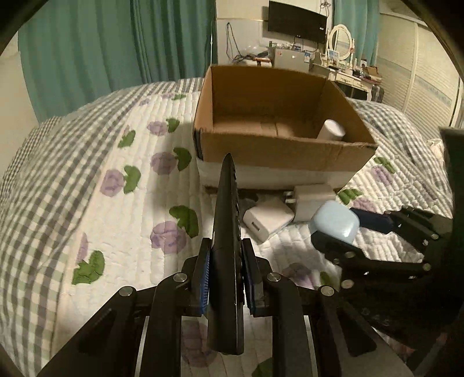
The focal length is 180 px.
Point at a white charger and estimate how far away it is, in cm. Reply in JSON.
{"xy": [268, 217], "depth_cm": 20.1}
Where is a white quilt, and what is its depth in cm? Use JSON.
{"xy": [147, 219], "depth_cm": 19.9}
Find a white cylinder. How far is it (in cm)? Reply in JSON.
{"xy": [331, 131], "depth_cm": 20.7}
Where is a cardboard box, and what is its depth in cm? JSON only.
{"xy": [263, 115], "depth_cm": 32.6}
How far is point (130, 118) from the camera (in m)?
0.295
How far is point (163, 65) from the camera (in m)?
1.590
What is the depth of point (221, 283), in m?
0.082
